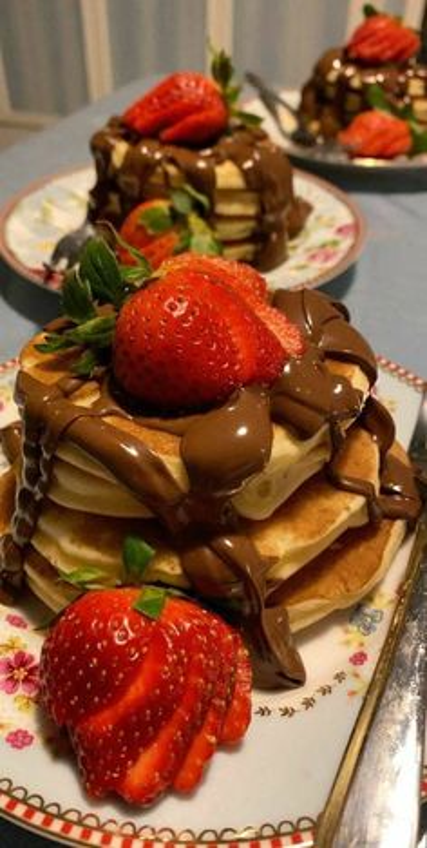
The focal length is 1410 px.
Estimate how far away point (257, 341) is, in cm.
41.3
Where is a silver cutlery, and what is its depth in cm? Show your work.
Position in the image: (275, 113)
Edges: (246, 71), (310, 145)
Apparent size = √((310 − 246)² + (145 − 71)²) = 98 px
Real size ≈ 5.4 cm
Distance from the camera = focal length × real size / apparent size = 1410 × 5.4 / 98 = 77.7 cm
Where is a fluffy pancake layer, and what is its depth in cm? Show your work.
Position in the image: (123, 502)
Edges: (58, 448), (322, 462)
Apparent size = √((322 − 58)² + (462 − 448)²) = 264 px
Real size ≈ 7.8 cm
Distance from the camera = focal length × real size / apparent size = 1410 × 7.8 / 264 = 41.7 cm
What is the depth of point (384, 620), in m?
0.438
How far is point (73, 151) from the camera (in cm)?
79.3
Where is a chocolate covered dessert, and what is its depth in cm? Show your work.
Position in the image: (201, 163)
Edges: (111, 118), (304, 221)
Apparent size = √((304 − 111)² + (221 − 118)²) = 219 px
Real size ≈ 10.0 cm
Distance from the camera = focal length × real size / apparent size = 1410 × 10.0 / 219 = 64.4 cm
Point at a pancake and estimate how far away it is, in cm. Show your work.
Position in the image: (266, 537)
Edges: (42, 555), (364, 504)
Apparent size = √((364 − 42)² + (555 − 504)²) = 326 px
Real size ≈ 9.9 cm
Distance from the camera = focal length × real size / apparent size = 1410 × 9.9 / 326 = 42.8 cm
